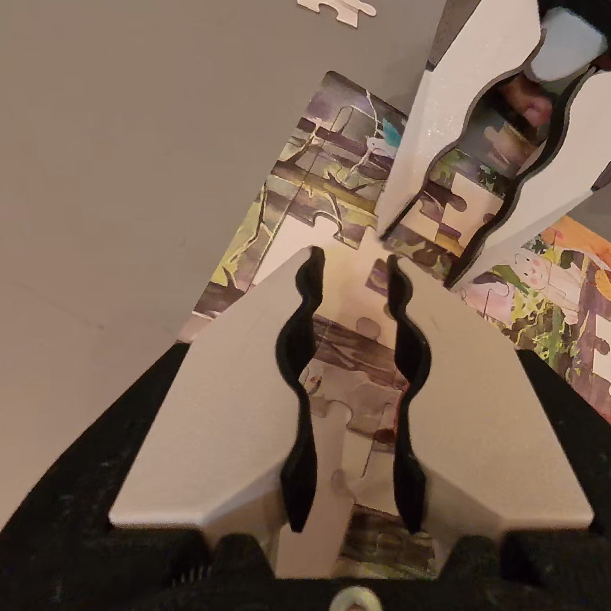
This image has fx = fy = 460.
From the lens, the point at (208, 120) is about 189 mm away.
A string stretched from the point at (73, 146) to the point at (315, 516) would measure 149 mm.
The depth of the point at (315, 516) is 149 mm.
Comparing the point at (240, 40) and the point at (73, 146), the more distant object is the point at (240, 40).
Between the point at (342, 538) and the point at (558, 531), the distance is 103 mm.
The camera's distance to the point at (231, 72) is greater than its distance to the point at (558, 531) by 141 mm.
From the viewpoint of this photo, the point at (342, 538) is 149 mm away.
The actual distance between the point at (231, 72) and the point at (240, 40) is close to 20 mm.
